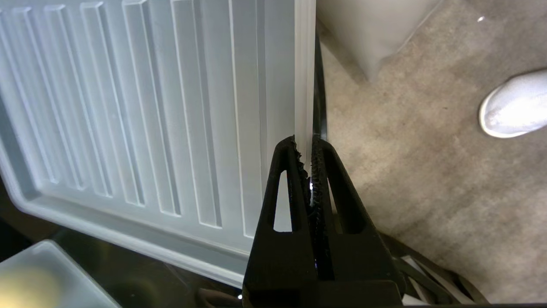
What is the depth value of point (79, 163)? [millimeters]
Point (79, 163) appears at a camera distance of 213 millimetres.
is point (40, 196) closer than 500 millimetres to the camera
Answer yes or no.
Yes.
checking depth order, point (113, 25) or point (461, 289) nearer the camera?
Of the two, point (113, 25) and point (461, 289), the one nearest the camera is point (113, 25).
What's the length of the vector from point (461, 289) to point (40, 196)? [millimeters]
Going straight from point (461, 289) to point (40, 196) covers 748 millimetres.
What is the distance between the camera and point (17, 103)? [millimeters]
Point (17, 103) sits 209 millimetres from the camera.
I want the one farther from the camera, point (228, 70) or point (86, 138).
From the camera's viewpoint, the farther of point (228, 70) and point (86, 138) is point (86, 138).
Next, the distance between point (79, 163) and point (86, 138). [millimeters]
A string stretched from point (79, 163) to point (86, 138) would measure 24 millimetres.
